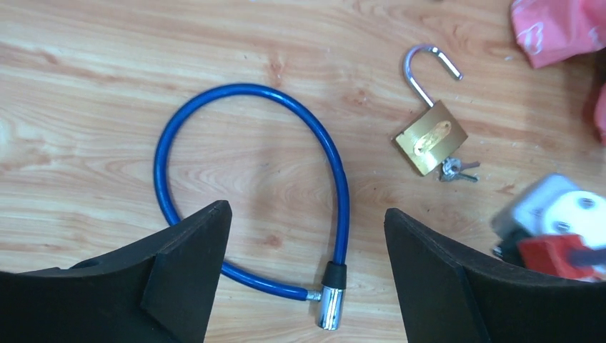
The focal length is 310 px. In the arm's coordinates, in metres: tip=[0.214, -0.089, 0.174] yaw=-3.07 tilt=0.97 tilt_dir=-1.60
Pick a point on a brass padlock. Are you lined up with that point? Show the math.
Brass padlock: pixel (434, 135)
Where the gripper would land if it went straight down: (286, 207)
Error right in the picture ≈ 0.148 m
Error up in the picture ≈ 0.076 m
Picture right, in the arm's axes = (cos(yaw), sin(yaw)) = (cos(-3.07), sin(-3.07)) = (-0.997, -0.072)
Picture up, in the arm's axes = (-sin(yaw), cos(yaw)) = (0.072, -0.997)
Move = error right * picture right + error up * picture up = 0.148 * (-0.997, -0.072) + 0.076 * (0.072, -0.997) = (-0.142, -0.086) m
Goal = tip + move = (0.214, -0.089) + (-0.142, -0.086) = (0.072, -0.175) m
Distance to move = sqrt((-0.142)^2 + (-0.086)^2) = 0.166 m
Lined up (within 0.02 m)? 0.166 >= 0.02, so no
